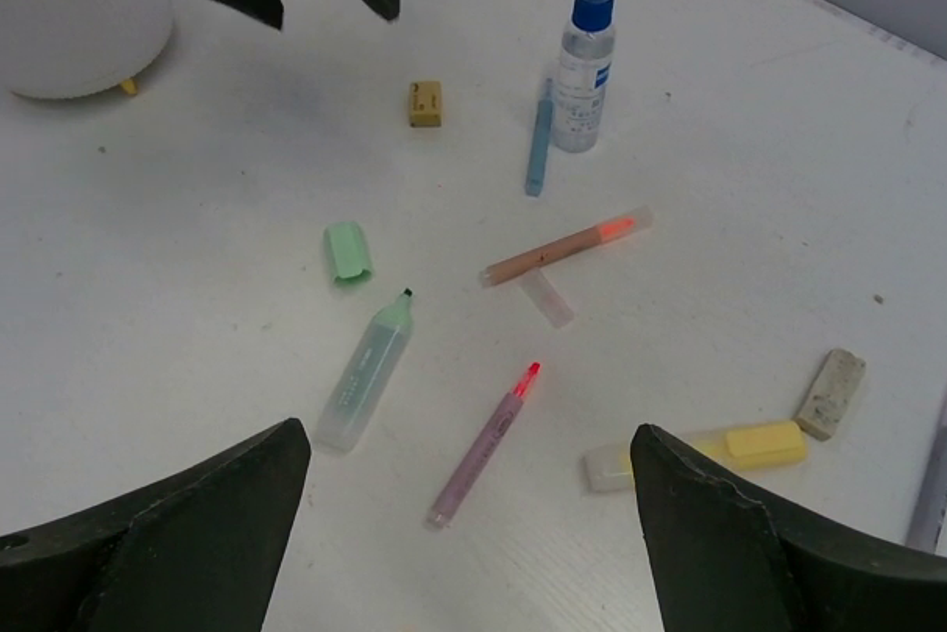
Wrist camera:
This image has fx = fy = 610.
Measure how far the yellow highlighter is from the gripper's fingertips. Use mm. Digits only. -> 225
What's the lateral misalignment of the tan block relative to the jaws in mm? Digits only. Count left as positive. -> +44
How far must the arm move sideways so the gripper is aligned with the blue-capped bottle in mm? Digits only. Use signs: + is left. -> -59
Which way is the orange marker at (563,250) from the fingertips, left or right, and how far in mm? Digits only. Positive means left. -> -49
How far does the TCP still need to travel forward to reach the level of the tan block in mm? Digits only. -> 337
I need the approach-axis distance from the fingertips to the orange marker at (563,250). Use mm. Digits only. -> 219
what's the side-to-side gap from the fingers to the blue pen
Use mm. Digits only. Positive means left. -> -36
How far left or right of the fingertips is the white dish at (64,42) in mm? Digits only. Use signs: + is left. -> +273
